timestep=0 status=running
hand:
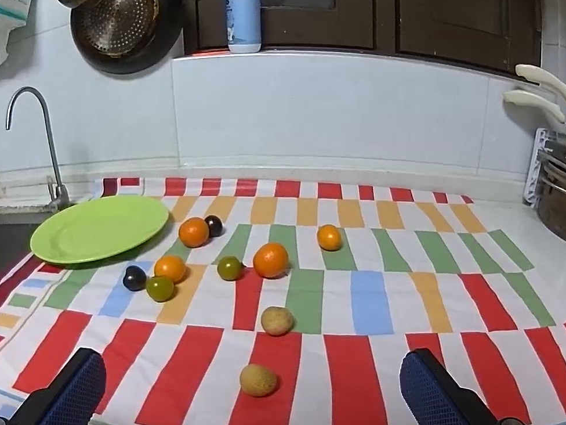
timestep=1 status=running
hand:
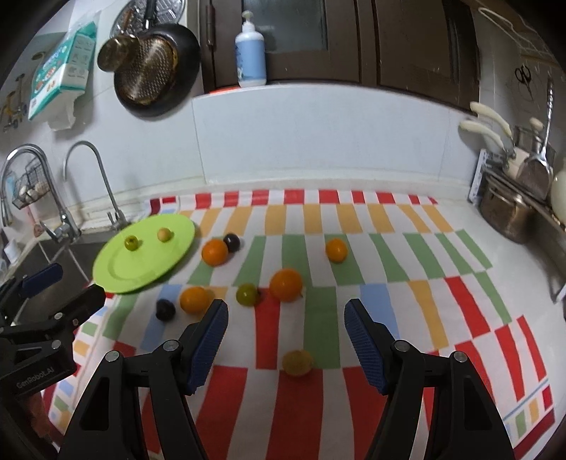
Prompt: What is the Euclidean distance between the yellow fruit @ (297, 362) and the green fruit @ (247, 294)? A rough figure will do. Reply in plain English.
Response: distance from the yellow fruit @ (297, 362) to the green fruit @ (247, 294) is roughly 10 cm

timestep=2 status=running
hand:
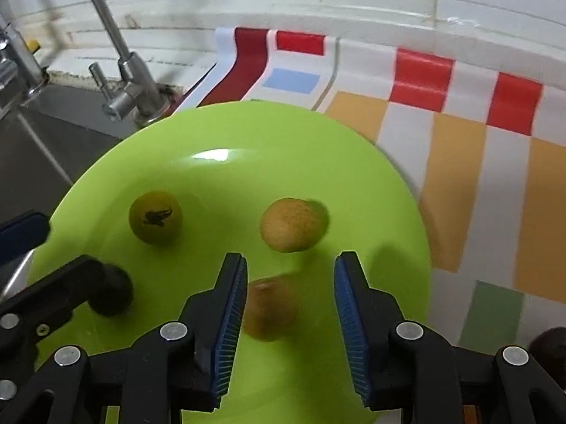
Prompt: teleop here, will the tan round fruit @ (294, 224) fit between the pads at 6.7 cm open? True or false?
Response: true

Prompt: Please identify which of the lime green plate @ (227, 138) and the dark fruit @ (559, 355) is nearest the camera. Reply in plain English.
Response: From the camera's viewpoint, the closer of the lime green plate @ (227, 138) and the dark fruit @ (559, 355) is the dark fruit.

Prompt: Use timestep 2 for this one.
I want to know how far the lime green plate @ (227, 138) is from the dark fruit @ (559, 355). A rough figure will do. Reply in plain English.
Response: As the crow flies, the lime green plate @ (227, 138) to the dark fruit @ (559, 355) is 21 cm.

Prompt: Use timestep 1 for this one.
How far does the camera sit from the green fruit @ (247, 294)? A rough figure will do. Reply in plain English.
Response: The camera sees the green fruit @ (247, 294) at a depth of 24 cm.

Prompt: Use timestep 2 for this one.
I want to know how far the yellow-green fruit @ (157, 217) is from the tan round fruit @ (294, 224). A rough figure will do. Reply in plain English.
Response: Straight-line distance, the yellow-green fruit @ (157, 217) to the tan round fruit @ (294, 224): 7 cm.

